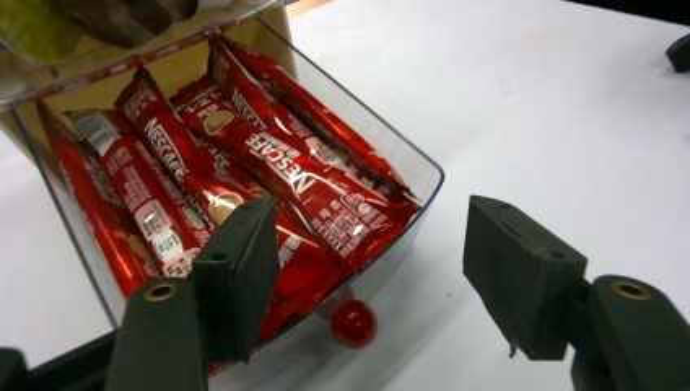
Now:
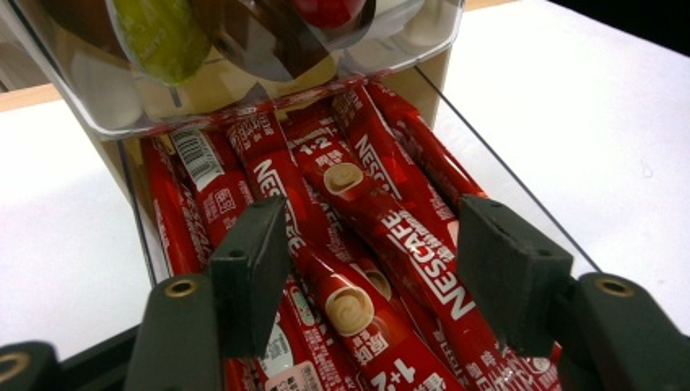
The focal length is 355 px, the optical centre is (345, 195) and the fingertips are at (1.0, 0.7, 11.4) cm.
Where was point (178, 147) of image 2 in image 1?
[79, 126]
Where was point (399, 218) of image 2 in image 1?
[258, 137]
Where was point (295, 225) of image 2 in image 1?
[180, 161]
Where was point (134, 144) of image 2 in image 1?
[35, 124]
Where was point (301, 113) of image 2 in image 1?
[189, 87]
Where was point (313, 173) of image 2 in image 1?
[197, 125]
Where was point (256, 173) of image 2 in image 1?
[146, 131]
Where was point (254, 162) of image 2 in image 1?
[144, 123]
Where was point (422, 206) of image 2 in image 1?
[282, 129]
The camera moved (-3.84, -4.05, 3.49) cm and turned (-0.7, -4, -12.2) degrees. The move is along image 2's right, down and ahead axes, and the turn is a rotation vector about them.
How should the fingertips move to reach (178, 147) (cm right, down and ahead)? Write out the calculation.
Same point in image 1: (79, 126)
Lens distortion: small
Without the rotation = (79, 126) rotated by (0.7, 4, 12.2) degrees = (135, 75)
Shift in y = 75 - 147 = -72 px
Pixels from centre = 75 - 195 = -120 px
Depth = (focal length * move down - pixels from centre * move ahead) / shift = (355 * (-4.05) - (-120) * 3.49) / (-72) = (-1437.75 - (-418.8)) / (-72) = -1018.95 / (-72) = 14.2 cm
Right of the camera = (x - centre x) * depth / focal length = (178 - 345) * 14.2 / 355 = -6.7 cm
Down from the camera = (y - centre y) * depth / focal length = (147 - 195) * 14.2 / 355 = -1.9 cm
From the fingertips = (right, down, depth) - fingertips = (-6.7, -1.9, 14.2) - (1.0, 0.7, 11.4) = (-7.7, -2.6, 2.8) cm
Is that point where the fingertips would close? no
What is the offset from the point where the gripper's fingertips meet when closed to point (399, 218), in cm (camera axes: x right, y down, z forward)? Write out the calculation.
Same point in image 1: (258, 137)
Lens distortion: small
Without the rotation = (258, 137) rotated by (0.7, 4, 12.2) degrees = (298, 119)
Shift in x = 298 - 399 = -101 px
Pixels from centre = 298 - 345 = -47 px
Depth = (focal length * move right - pixels from centre * move ahead) / shift = (355 * (-3.84) - (-47) * 3.49) / (-101) = (-1363.2 - (-164.03)) / (-101) = -1199.17 / (-101) = 11.9 cm
Right of the camera = (x - centre x) * depth / focal length = (399 - 345) * 11.9 / 355 = 1.8 cm
Down from the camera = (y - centre y) * depth / focal length = (218 - 195) * 11.9 / 355 = 0.8 cm
From the fingertips = (right, down, depth) - fingertips = (1.8, 0.8, 11.9) - (1.0, 0.7, 11.4) = (0.8, 0.1, 0.5) cm
Is that point where the fingertips would close? maybe
